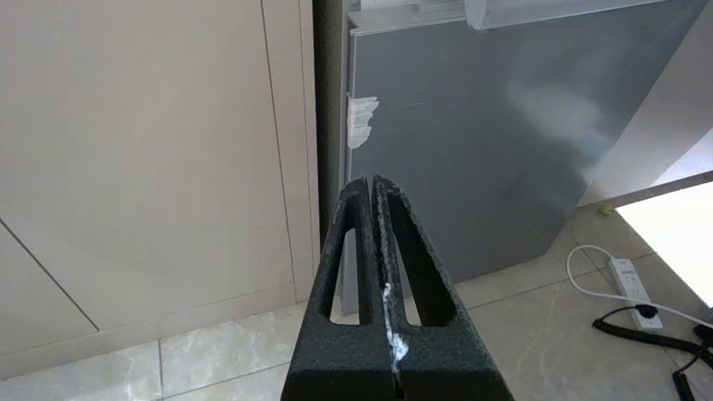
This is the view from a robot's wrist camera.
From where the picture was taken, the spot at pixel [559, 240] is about 1.4 metres away.
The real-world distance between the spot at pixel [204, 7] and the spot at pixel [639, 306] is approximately 1.3 metres.
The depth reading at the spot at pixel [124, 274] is 0.9 metres.
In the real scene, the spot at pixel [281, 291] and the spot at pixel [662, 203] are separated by 1.3 metres, point to point.
